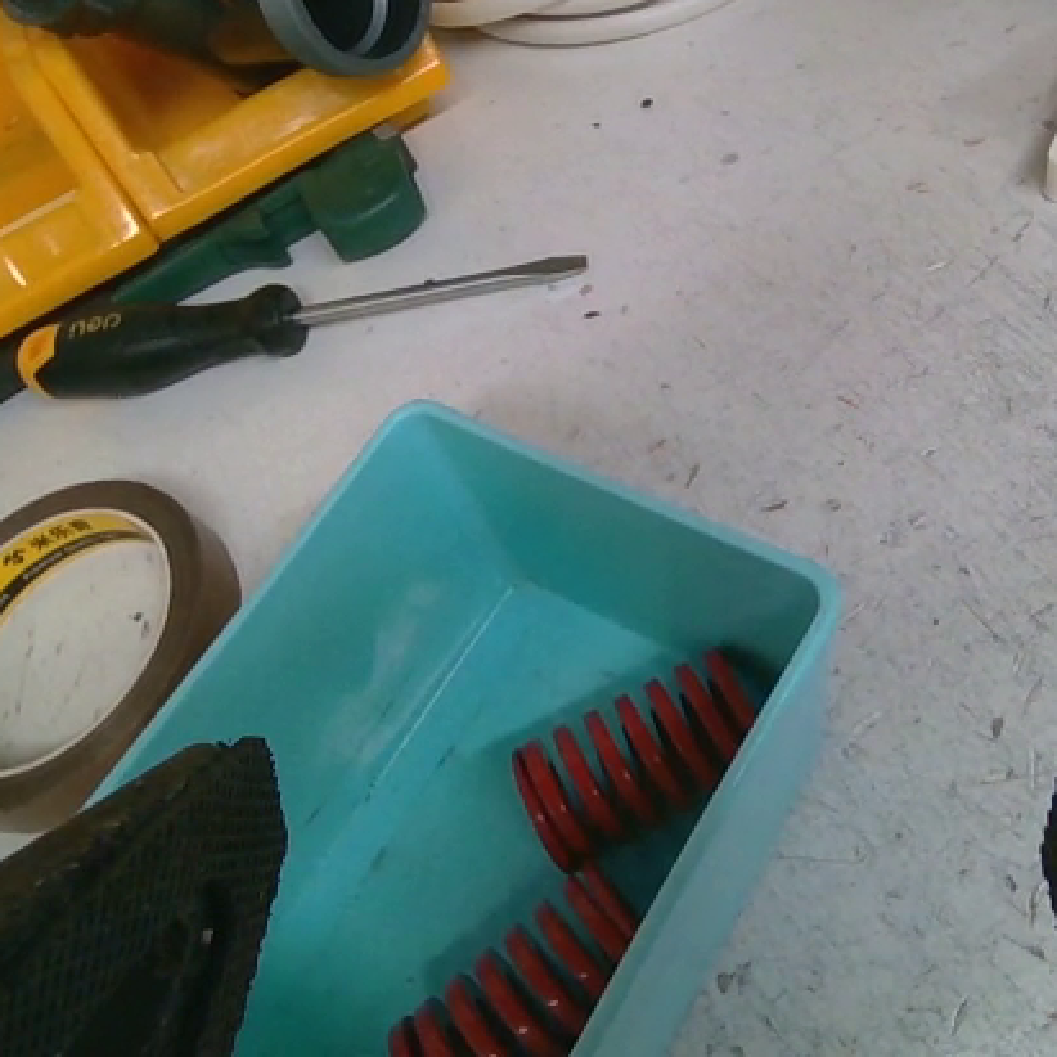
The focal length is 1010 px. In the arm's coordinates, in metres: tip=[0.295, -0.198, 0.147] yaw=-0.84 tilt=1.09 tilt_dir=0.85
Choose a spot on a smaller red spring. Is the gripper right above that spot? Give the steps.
Smaller red spring: pixel (669, 767)
Going straight down, the gripper lands at: (828, 1002)
Offset right in the picture ≈ -0.026 m
Offset up in the picture ≈ 0.041 m
Picture right, in the arm's axes = (cos(yaw), sin(yaw)) = (cos(-0.84), sin(-0.84)) = (0.667, -0.745)
Picture up, in the arm's axes = (-sin(yaw), cos(yaw)) = (0.745, 0.667)
Move = offset right * picture right + offset up * picture up = -0.026 * (0.667, -0.745) + 0.041 * (0.745, 0.667) = (0.013, 0.047) m
New position = tip + move = (0.295, -0.198) + (0.013, 0.047) = (0.308, -0.151) m
Length of the move = sqrt(0.013^2 + 0.047^2) = 0.049 m
Lined up (within 0.02 m)? 0.049 >= 0.02, so no
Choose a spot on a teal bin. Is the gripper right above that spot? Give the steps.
Teal bin: pixel (477, 592)
Going straight down, the gripper lands at: (828, 1002)
Offset right in the picture ≈ -0.082 m
Offset up in the picture ≈ 0.095 m
Picture right, in the arm's axes = (cos(yaw), sin(yaw)) = (cos(-0.84), sin(-0.84)) = (0.667, -0.745)
Picture up, in the arm's axes = (-sin(yaw), cos(yaw)) = (0.745, 0.667)
Move = offset right * picture right + offset up * picture up = -0.082 * (0.667, -0.745) + 0.095 * (0.745, 0.667) = (0.016, 0.124) m
New position = tip + move = (0.295, -0.198) + (0.016, 0.124) = (0.311, -0.074) m
Length of the move = sqrt(0.016^2 + 0.124^2) = 0.125 m
Lined up (within 0.02 m)? 0.125 >= 0.02, so no
